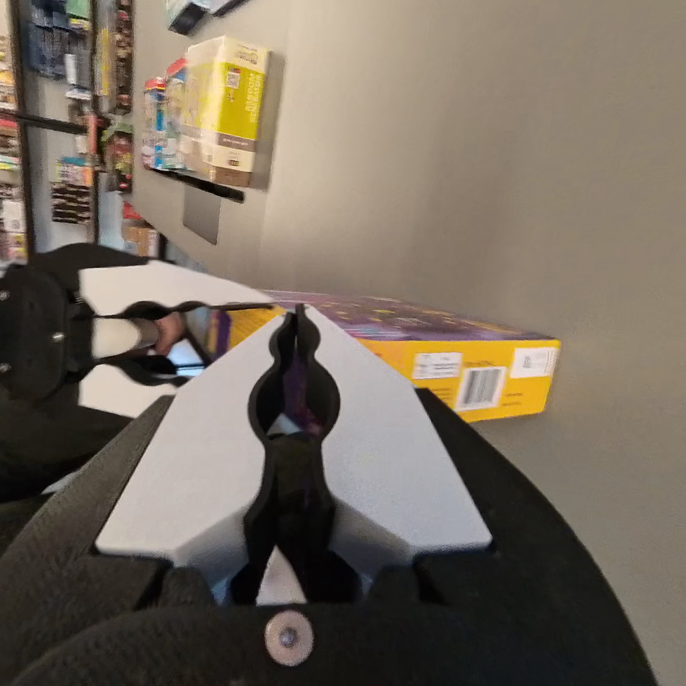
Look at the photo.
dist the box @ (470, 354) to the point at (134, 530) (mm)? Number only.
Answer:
175
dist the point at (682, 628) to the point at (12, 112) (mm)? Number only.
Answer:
4240
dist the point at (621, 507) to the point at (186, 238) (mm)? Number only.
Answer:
984
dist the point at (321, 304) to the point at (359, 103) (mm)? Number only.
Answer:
238
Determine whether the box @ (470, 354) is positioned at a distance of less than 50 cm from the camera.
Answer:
yes
